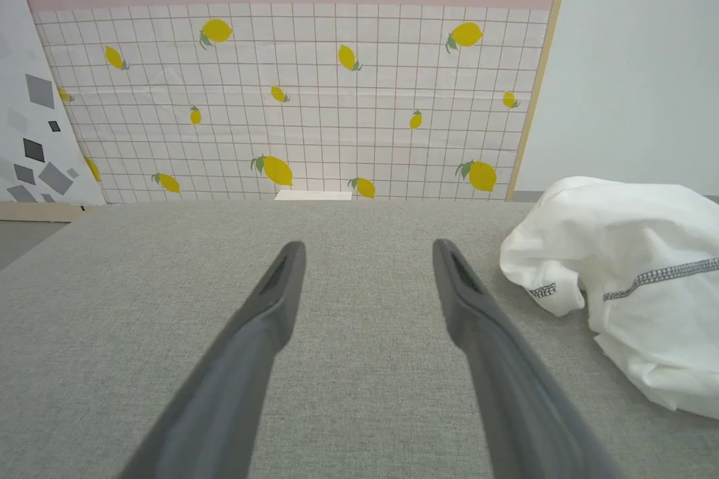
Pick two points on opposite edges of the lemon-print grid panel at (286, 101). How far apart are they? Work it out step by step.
Physical span ≈ 125.0 cm
Endpoints: (67, 104), (533, 99)
Apparent span = √((533 − 67)² + (104 − 99)²) = 466 px
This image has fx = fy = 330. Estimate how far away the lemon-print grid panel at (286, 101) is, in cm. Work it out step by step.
Distance from the camera = focal length × physical span ÷ apparent span = 330 × 125.0 ÷ 466 = 88.5 cm
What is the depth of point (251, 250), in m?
0.334
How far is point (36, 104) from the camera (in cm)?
86.8
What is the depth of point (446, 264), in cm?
10.2
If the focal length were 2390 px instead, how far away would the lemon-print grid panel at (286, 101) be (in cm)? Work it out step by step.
Distance from the camera = focal length × physical span ÷ apparent span = 2390 × 125.0 ÷ 466 = 641.1 cm
